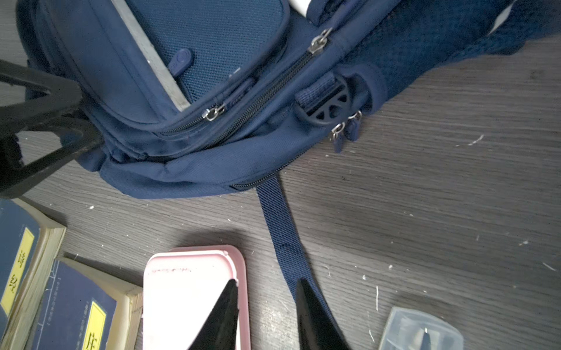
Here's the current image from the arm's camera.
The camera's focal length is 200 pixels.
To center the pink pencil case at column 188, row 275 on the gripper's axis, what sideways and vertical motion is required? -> Move 7.0 cm left and 5.2 cm down.
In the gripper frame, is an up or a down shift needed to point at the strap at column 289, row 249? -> Move down.
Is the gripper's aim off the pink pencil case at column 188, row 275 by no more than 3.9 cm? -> No
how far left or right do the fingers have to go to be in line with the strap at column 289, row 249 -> Maybe 1.4 cm right.
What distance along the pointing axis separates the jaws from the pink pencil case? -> Still 4.7 cm.
